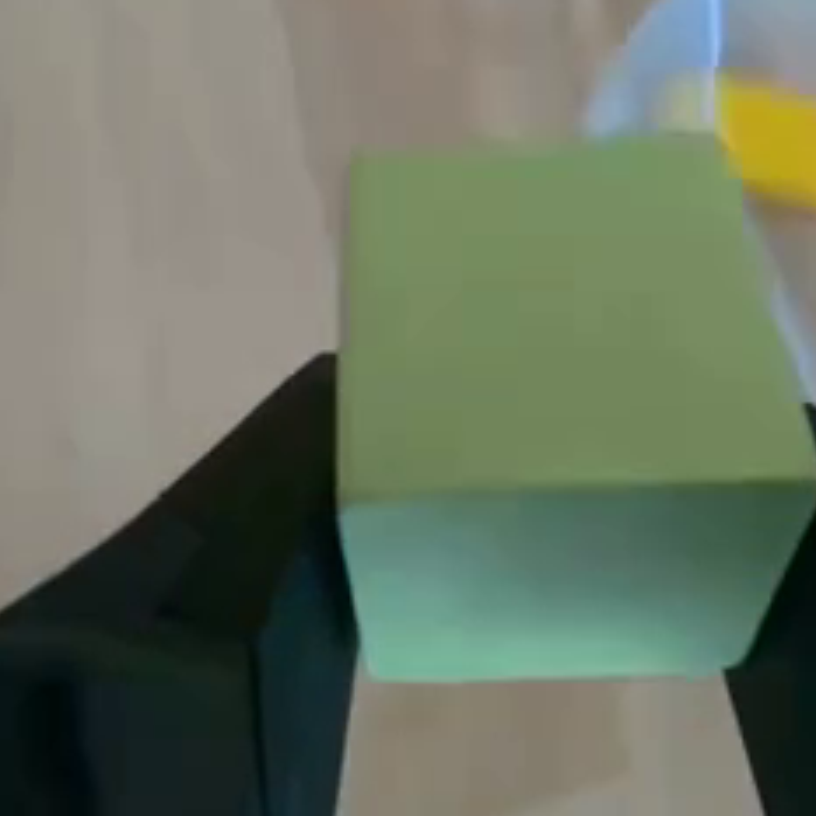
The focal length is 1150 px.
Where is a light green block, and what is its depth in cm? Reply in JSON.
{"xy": [572, 446], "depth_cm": 7.3}
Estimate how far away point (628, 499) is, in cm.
7.3
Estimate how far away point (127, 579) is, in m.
0.067
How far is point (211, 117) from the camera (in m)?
0.274
